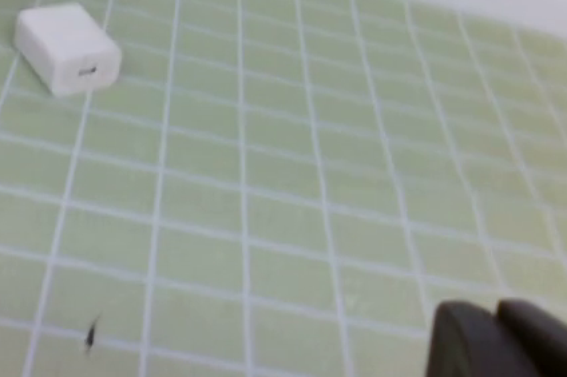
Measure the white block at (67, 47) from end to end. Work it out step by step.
Actual size ≈ 6.1 cm
Endpoints: (38, 9), (98, 87)
Size in the image = √((98 − 38)² + (87 − 9)²) = 98 px
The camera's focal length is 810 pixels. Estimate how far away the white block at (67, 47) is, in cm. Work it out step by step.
Distance from the camera = focal length × actual size / size in the image = 810 × 6.1 / 98 = 50.4 cm
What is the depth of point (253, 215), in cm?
44.6
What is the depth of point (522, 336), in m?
0.102
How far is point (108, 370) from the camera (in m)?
0.349
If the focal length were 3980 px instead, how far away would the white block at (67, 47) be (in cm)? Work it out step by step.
Distance from the camera = focal length × actual size / size in the image = 3980 × 6.1 / 98 = 247.7 cm
